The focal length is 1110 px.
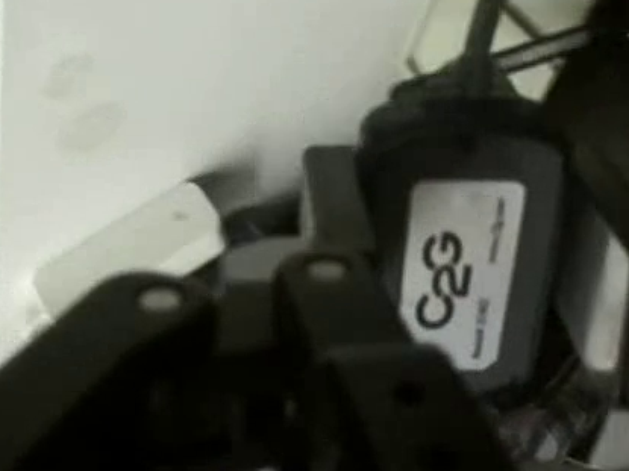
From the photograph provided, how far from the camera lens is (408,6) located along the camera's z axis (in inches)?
15.71

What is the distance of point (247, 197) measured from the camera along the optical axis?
0.449 metres

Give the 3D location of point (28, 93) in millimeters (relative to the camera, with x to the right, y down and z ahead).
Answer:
(-87, -43, 332)

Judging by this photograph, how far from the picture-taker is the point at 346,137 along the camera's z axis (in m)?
0.448

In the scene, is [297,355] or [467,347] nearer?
[297,355]

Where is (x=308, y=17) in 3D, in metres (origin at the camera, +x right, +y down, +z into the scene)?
(-0.002, -0.075, 0.375)

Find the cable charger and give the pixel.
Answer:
(464, 268)

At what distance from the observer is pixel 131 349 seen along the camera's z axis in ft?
0.358

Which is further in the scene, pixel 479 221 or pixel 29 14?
pixel 29 14

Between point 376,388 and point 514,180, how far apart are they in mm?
67

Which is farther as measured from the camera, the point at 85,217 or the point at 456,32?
the point at 85,217

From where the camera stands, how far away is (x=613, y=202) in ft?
0.491

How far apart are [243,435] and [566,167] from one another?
65mm

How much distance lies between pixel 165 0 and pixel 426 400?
25.7 centimetres

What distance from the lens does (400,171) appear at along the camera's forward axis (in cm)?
15.7

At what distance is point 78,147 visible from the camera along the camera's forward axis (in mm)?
364

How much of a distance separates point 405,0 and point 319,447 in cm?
30.7

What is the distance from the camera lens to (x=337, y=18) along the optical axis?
0.384 m
